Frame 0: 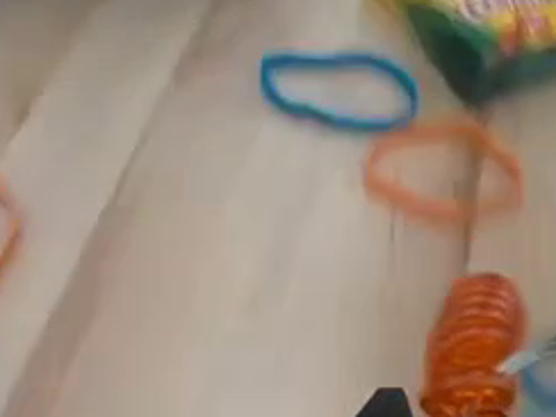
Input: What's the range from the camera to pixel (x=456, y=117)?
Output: around 12.8 in
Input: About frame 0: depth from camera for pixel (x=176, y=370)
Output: around 9.8 in
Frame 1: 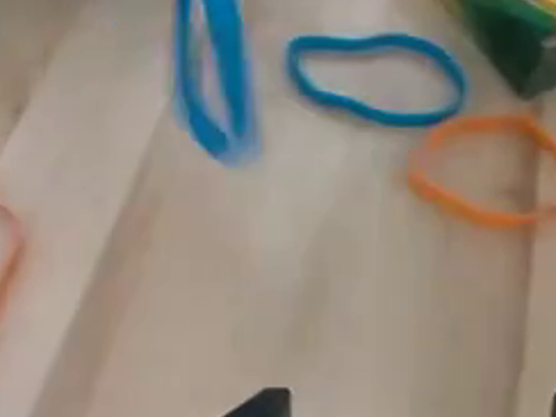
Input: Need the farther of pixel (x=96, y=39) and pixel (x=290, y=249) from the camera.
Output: pixel (x=96, y=39)
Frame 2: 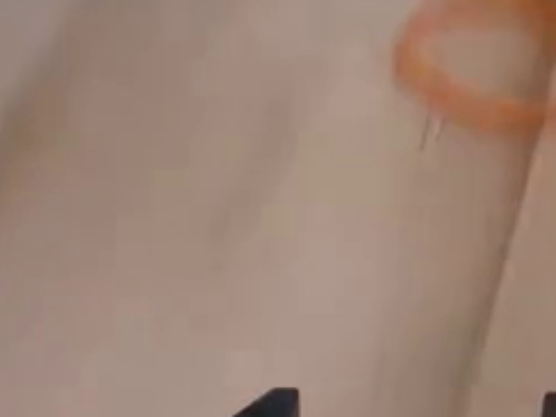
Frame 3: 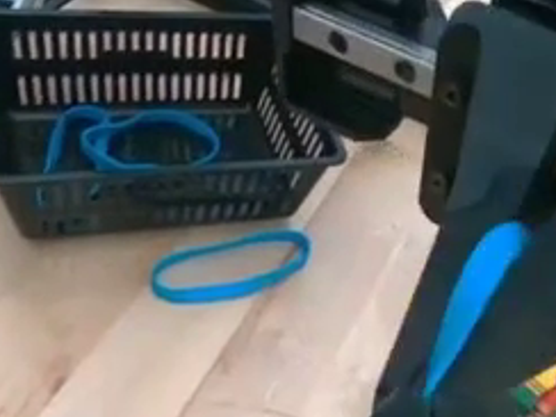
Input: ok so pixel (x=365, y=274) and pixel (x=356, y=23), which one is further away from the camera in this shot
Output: pixel (x=365, y=274)
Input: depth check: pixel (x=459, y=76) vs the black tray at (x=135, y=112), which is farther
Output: the black tray at (x=135, y=112)
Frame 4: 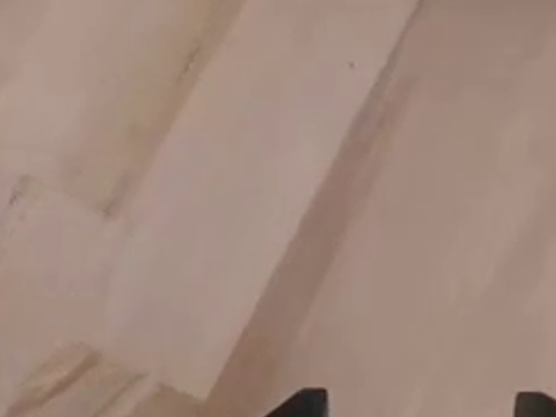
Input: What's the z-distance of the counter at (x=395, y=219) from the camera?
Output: around 8.8 in
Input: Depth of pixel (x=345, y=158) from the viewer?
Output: around 8.9 in
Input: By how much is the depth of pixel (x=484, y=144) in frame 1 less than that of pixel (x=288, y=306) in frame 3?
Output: 2.8 in
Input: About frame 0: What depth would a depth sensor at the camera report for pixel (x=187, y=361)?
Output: around 9.9 in
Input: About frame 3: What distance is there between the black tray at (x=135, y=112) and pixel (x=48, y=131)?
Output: around 1.8 in
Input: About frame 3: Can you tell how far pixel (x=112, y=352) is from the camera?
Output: around 12.4 in
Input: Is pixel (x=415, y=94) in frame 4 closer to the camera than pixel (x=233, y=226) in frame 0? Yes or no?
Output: yes
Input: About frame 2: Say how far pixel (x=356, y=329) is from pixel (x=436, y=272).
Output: around 1.0 in
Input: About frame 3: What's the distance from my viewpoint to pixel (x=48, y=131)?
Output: around 15.6 in
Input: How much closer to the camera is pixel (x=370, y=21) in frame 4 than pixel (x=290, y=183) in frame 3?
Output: 4.6 in
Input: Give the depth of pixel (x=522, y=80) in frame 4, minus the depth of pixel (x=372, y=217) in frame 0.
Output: -2.1 in
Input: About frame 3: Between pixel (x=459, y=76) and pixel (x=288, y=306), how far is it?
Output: around 8.2 in
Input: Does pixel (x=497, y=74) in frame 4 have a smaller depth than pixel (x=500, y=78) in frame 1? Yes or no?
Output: yes
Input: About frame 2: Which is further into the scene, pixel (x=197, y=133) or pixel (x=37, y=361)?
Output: pixel (x=197, y=133)
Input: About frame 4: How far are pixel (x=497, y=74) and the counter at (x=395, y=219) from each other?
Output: around 2.3 in
